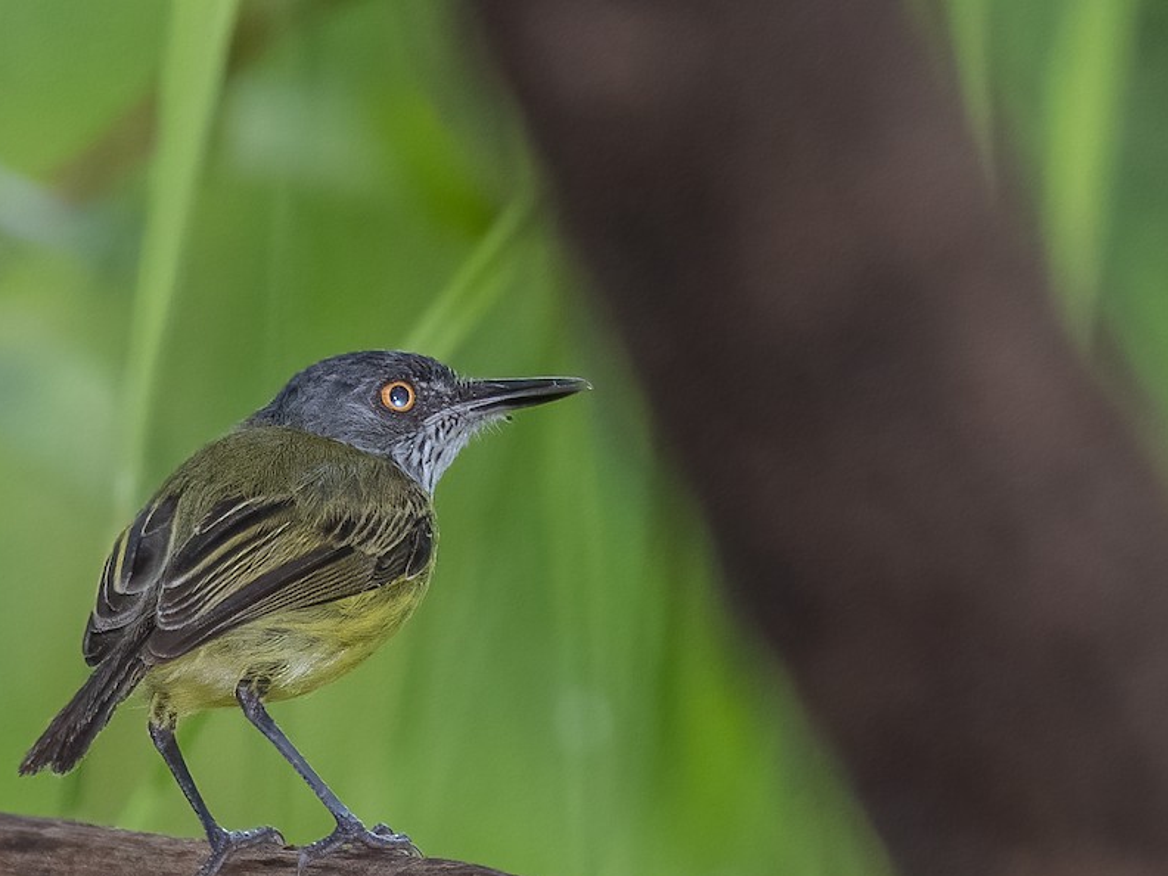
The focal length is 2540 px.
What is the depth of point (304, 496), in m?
0.390
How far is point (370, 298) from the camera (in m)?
0.394
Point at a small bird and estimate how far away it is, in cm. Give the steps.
Position in the image: (277, 568)
Edges: (65, 770), (437, 362)
Size in pixels = √((437 − 65)² + (770 − 362)²) = 552 px
Physical size ≈ 8.2 cm
Depth = focal length × physical size ÷ size in pixels = 2540 × 8.2 ÷ 552 = 37.7 cm
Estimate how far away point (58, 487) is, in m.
0.398
